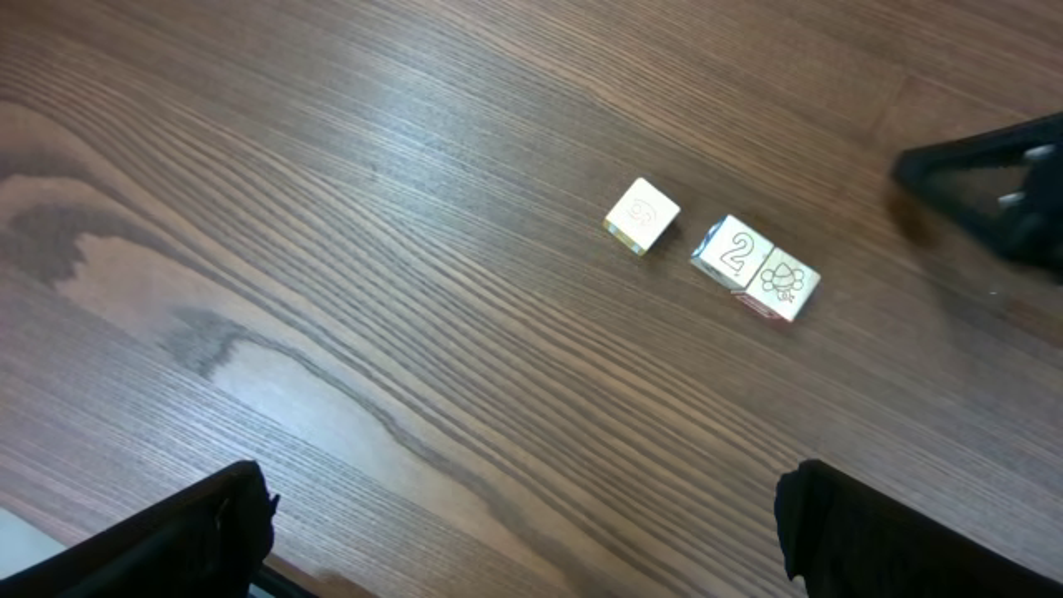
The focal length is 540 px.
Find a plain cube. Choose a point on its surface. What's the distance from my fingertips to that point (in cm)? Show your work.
Where the fingertips would meet: at (527, 490), depth: about 9.5 cm
Plain cube: at (643, 213), depth: about 29.6 cm
Forward = object depth - fingertip depth = 29.6 - 9.5 = 20.1 cm
Right of the fingertips: about 6.1 cm
Down from the fingertips: about -8.1 cm
Distance = sqrt(forward^2 + right^2 + down^2) = sqrt(20.1^2 + 6.1^2 + (-8.1)^2) = 22.5 cm
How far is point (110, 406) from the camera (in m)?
0.349
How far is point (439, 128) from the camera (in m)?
0.336
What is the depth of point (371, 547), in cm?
33.4
